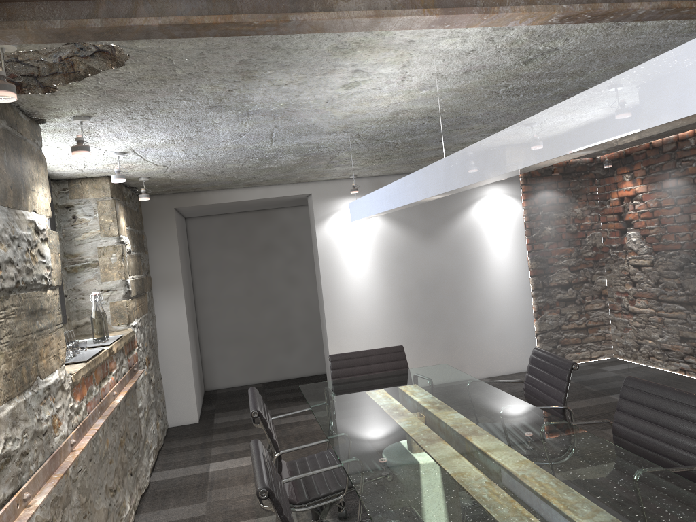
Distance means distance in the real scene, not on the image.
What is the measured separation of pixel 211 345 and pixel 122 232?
290 cm

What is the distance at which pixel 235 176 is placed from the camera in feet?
16.0

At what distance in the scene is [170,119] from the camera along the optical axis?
109 inches

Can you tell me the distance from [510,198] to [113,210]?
154 inches

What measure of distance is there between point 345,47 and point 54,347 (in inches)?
64.5

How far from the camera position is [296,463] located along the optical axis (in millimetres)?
3028

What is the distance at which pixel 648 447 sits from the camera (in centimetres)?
226

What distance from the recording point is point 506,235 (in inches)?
245

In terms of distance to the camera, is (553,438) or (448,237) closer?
(553,438)

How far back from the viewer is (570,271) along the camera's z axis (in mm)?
5495

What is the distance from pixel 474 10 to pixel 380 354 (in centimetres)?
246

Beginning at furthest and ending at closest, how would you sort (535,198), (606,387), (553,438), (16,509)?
(535,198) > (606,387) > (553,438) > (16,509)

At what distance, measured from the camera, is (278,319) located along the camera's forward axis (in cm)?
713

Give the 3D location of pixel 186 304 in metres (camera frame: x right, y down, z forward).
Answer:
(-1.54, 0.42, 5.76)

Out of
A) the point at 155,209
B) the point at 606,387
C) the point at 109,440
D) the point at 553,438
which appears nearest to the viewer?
the point at 553,438

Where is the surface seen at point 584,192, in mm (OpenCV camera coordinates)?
(2022, -589, 5145)

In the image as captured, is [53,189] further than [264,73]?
Yes

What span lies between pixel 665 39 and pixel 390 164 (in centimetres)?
300

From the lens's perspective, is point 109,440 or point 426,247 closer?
point 109,440

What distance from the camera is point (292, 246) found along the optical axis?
7156 millimetres

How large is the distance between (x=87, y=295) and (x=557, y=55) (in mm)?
3330

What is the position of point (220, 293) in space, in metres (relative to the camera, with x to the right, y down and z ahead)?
(-1.48, 0.38, 7.00)

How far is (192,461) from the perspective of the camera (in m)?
4.55
